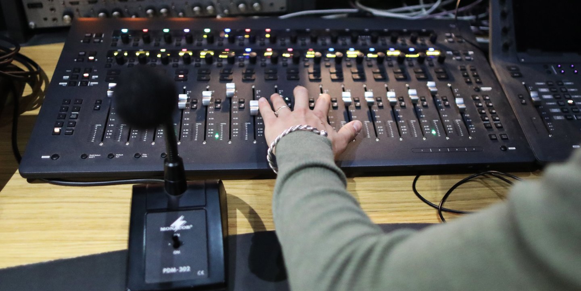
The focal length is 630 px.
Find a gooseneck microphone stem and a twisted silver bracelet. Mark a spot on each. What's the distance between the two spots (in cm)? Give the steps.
Gooseneck microphone stem: at (173, 165), depth ≈ 83.2 cm
Twisted silver bracelet: at (280, 136), depth ≈ 88.3 cm
Gap across the image ≈ 14.5 cm
Depth gap = 88.3 - 83.2 = 5.1 cm
Straight-line distance = √(gap across the image² + depth gap²) = √(14.5² + 5.1²) = 15.4 cm
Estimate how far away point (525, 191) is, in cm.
61.5
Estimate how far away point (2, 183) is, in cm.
93.7
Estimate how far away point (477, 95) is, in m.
1.064
